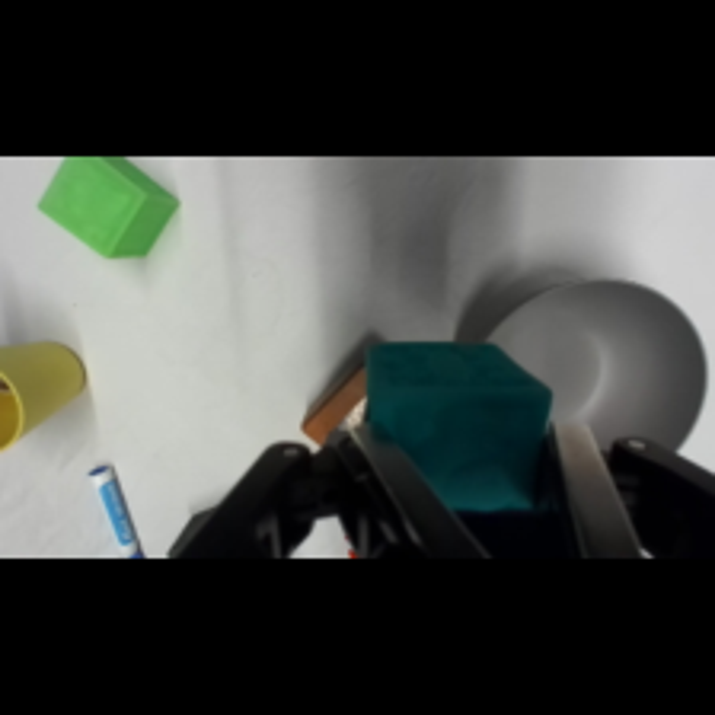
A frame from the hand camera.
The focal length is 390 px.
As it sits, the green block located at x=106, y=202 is 2 in tall.
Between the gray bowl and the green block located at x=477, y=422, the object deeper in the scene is the gray bowl.
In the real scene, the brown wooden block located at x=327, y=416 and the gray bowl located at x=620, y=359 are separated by 10 in, point to point.
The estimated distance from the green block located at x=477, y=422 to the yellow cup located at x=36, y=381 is 13 in.
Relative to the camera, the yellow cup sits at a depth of 11 in.
